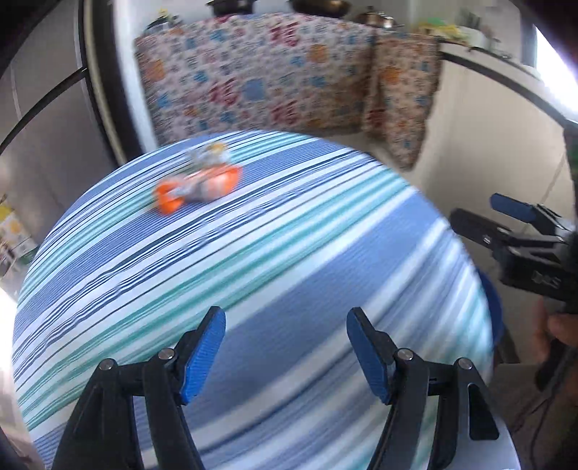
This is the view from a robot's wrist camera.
For pixel x=264, y=78 versus pixel x=315, y=148, closer to the camera is pixel x=315, y=148.
The camera is separated from pixel x=107, y=342 by six inches.
Of pixel x=251, y=400 and pixel x=148, y=199, the more distant from the viewpoint is pixel x=148, y=199.
